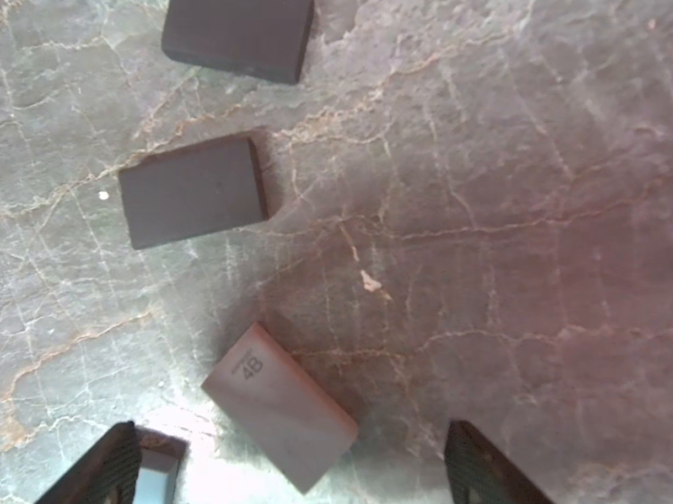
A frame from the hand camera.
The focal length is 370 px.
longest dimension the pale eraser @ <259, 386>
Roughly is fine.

~44 mm

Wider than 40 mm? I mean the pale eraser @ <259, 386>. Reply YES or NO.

NO

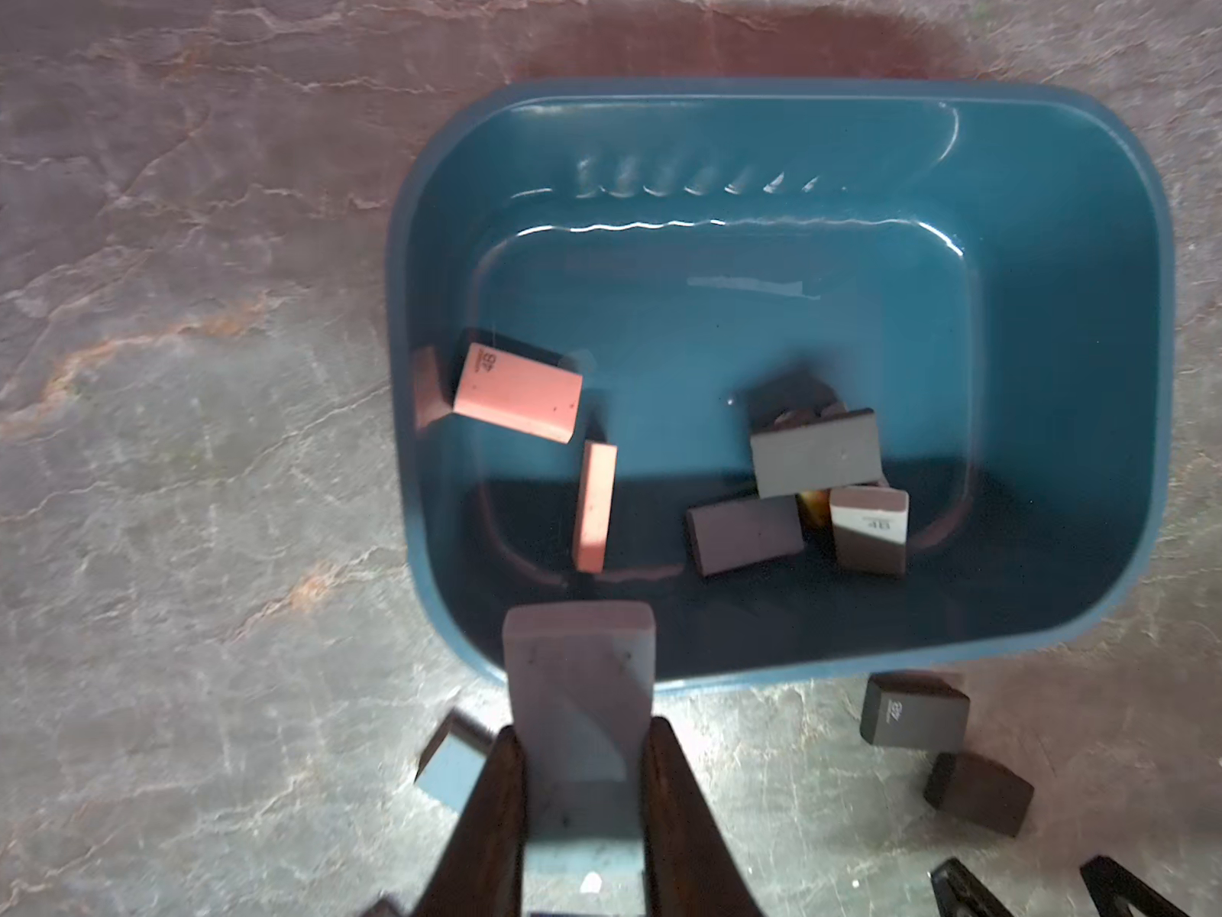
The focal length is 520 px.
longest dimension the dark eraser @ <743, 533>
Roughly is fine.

~46 mm

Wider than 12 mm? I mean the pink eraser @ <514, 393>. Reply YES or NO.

YES

